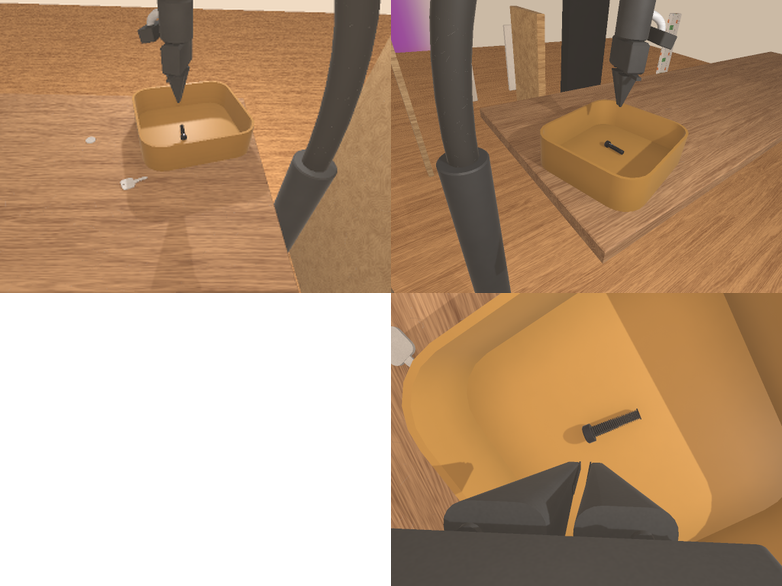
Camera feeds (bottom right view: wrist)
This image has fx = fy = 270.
Distance from the claw tips to the bolt is estimated at 9.0 cm.
